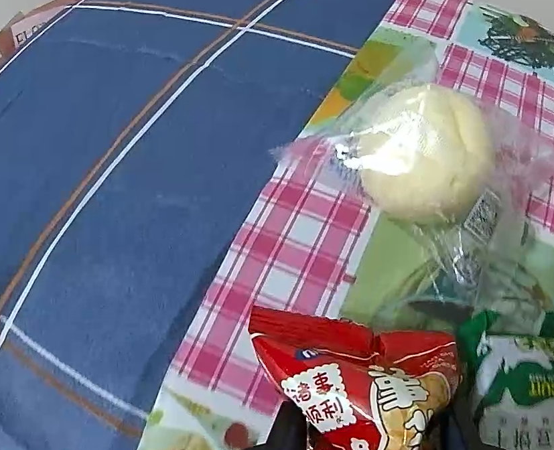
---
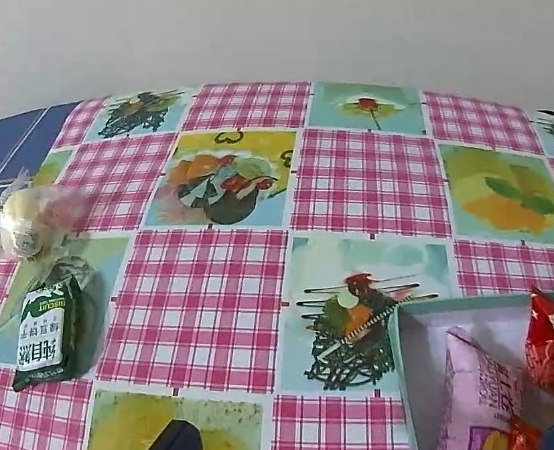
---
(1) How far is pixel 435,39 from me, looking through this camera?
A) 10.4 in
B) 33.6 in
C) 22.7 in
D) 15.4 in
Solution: D)
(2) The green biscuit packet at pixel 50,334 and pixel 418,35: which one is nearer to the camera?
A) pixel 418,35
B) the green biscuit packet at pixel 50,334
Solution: B)
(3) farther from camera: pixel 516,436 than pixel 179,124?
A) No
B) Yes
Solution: A)
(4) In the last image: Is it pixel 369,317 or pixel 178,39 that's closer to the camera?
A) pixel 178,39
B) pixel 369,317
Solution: B)
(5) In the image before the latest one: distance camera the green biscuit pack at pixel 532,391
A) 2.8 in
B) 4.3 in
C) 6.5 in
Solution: B)
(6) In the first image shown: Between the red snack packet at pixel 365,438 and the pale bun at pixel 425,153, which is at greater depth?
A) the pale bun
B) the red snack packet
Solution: A)
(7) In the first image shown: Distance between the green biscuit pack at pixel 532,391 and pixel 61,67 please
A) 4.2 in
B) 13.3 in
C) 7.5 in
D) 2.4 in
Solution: B)
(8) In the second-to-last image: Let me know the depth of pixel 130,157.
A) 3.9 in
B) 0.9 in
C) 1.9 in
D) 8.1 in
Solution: D)
